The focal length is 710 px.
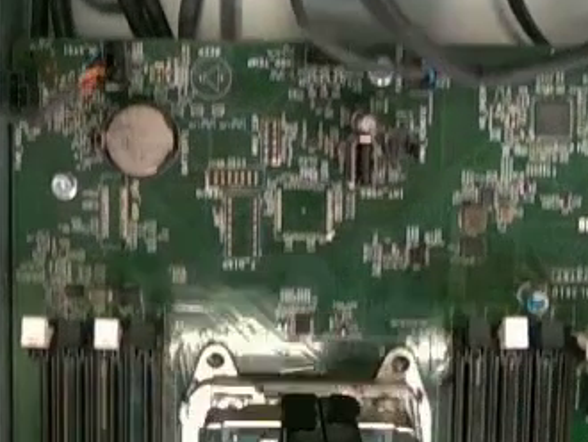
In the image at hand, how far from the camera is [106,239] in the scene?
0.21 metres

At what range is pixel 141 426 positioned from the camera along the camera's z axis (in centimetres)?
22.0

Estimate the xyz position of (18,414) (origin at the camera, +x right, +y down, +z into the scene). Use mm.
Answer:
(-84, 59, 219)

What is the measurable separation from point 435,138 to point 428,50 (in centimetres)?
4.5

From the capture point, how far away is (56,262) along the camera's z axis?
0.21 metres

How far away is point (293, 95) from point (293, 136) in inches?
0.48

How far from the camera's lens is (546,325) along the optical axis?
0.20 metres

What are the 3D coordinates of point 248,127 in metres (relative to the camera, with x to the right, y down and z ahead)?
(-0.014, -0.028, 0.210)

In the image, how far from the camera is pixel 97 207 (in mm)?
213

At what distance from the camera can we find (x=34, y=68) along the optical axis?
0.676ft

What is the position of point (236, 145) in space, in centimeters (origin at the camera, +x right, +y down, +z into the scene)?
(-1.7, -2.3, 21.1)

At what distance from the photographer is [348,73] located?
20.8 cm

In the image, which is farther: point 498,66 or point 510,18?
point 510,18

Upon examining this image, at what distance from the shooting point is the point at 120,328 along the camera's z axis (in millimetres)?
203

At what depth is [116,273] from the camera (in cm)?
21.5

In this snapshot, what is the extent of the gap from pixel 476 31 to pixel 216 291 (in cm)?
11.4

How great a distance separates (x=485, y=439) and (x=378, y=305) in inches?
2.04

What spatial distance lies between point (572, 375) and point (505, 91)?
0.280ft

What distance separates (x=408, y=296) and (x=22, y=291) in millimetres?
117
